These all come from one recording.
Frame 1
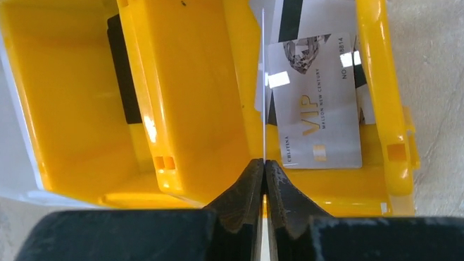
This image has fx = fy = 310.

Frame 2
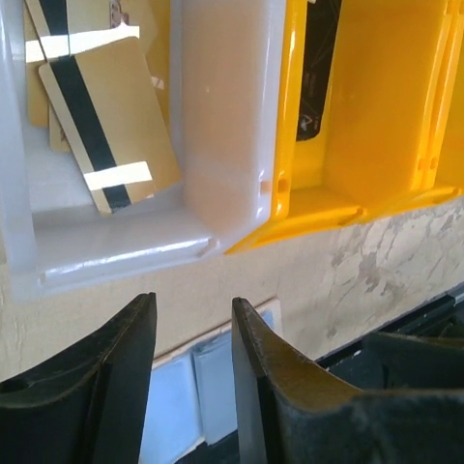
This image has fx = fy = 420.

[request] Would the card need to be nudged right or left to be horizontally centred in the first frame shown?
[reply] Left
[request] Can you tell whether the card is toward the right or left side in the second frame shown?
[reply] Left
